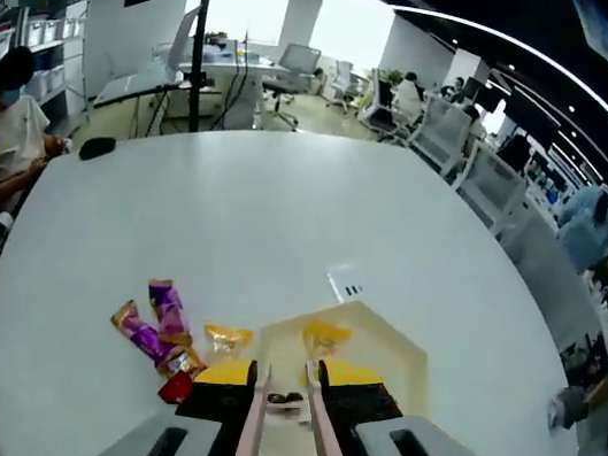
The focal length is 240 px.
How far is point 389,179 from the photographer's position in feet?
1.937

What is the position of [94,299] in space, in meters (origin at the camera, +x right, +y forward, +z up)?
(-0.250, 0.202, -0.080)

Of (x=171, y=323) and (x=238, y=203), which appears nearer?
(x=171, y=323)

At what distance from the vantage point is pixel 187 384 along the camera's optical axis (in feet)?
0.565

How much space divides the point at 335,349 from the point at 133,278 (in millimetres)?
252

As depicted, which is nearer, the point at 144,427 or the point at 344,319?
the point at 144,427

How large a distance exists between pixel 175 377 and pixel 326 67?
494.8cm

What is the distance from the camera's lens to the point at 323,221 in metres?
0.402

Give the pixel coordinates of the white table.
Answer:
(239, 228)

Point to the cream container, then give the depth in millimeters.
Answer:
[389, 360], 241 millimeters

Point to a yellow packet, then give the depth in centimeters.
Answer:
(322,337), 24.0 centimeters

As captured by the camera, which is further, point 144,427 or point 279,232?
point 279,232

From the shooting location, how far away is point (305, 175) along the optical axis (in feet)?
1.621

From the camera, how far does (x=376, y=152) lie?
71.2cm

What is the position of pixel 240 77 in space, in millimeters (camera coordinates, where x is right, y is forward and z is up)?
(-572, 1947, 1452)

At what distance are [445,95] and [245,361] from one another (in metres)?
4.415

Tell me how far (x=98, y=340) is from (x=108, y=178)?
1.051ft

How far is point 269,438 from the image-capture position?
0.519ft

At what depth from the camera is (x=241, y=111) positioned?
221.3cm

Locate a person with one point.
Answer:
(9,124)

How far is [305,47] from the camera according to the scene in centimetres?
222.0
